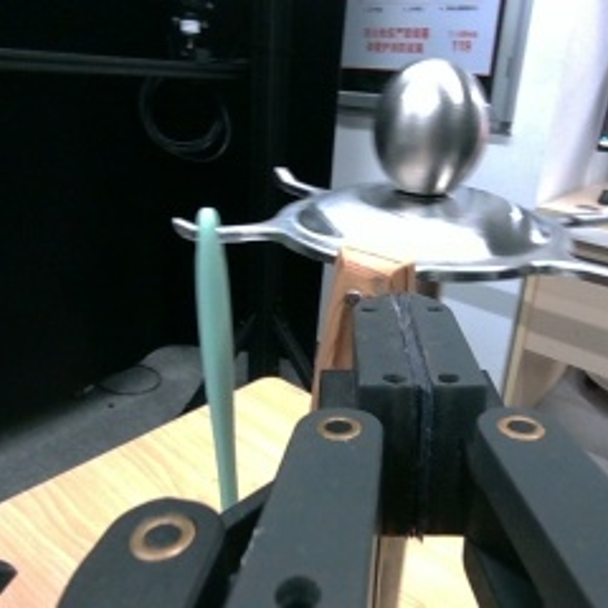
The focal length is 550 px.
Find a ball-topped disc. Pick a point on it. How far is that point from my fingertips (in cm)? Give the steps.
Where the fingertips would meet: pixel (394, 335), depth ≈ 11.2 cm
Ball-topped disc: pixel (431, 120), depth ≈ 14.0 cm
Ahead = object depth - fingertip depth = 14.0 - 11.2 = 2.8 cm
Right of the fingertips ≈ 1.2 cm
Down from the fingertips ≈ -5.3 cm
Distance = √(ahead² + right² + down²) = √(2.8² + 1.2² + (-5.3)²) = 6.1 cm
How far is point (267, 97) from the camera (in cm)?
147.7
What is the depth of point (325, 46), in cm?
144.5
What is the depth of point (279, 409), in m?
0.760
